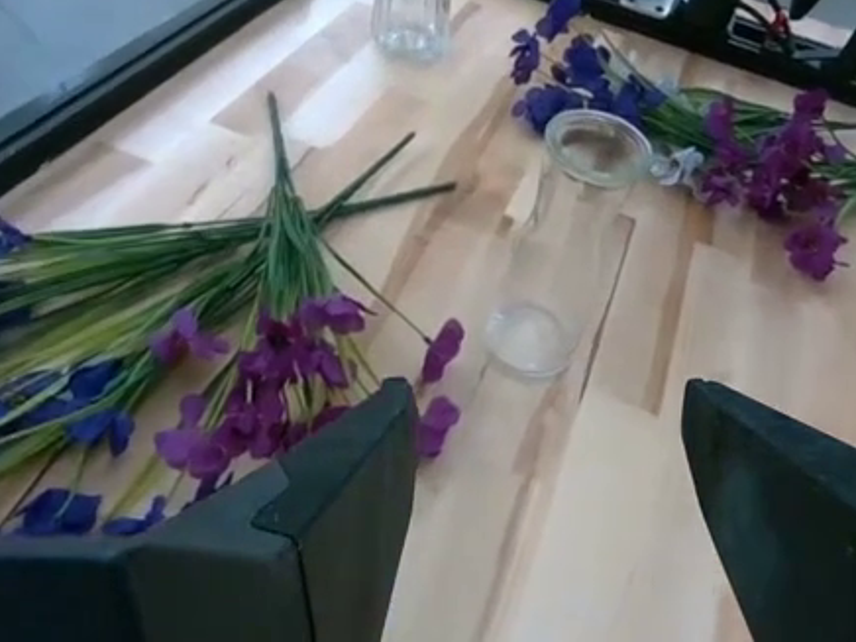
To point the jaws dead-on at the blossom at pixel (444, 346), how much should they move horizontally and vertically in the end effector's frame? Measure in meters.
left 0.038 m and down 0.085 m
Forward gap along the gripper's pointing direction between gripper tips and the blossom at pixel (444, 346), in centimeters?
21.0 cm
